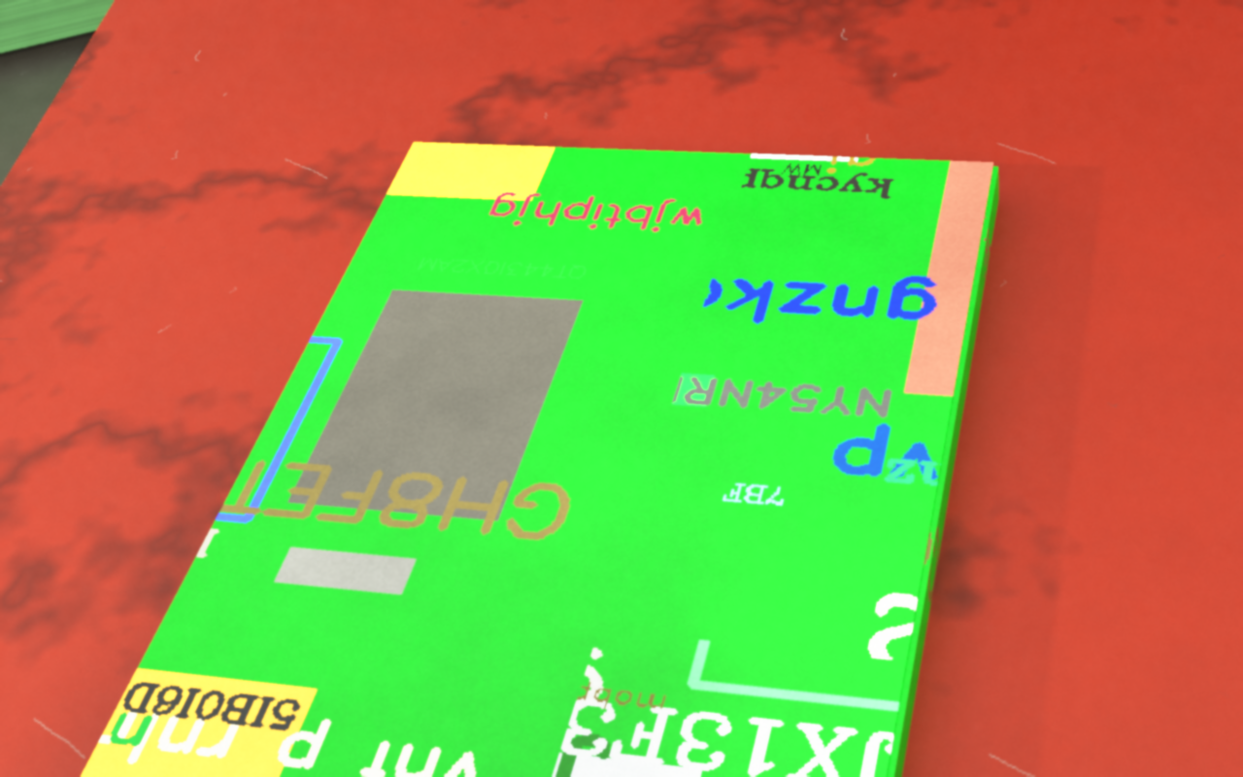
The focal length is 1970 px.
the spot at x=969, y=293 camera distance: 381 mm.
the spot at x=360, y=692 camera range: 328 mm.
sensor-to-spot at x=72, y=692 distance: 349 mm.
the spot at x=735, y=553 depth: 340 mm.
